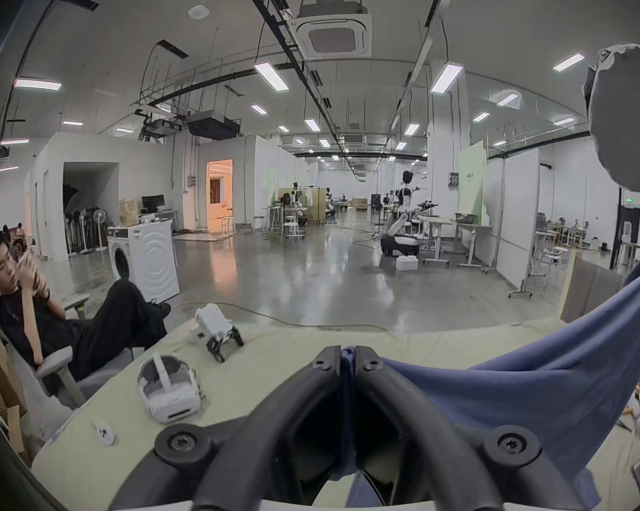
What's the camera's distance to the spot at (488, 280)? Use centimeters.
260 cm

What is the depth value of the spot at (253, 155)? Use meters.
6.20 m

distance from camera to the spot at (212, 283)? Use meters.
2.75 m

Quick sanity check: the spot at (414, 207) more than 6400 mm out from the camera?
no

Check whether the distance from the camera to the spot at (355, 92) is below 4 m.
no

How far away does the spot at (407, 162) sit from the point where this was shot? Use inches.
247 in

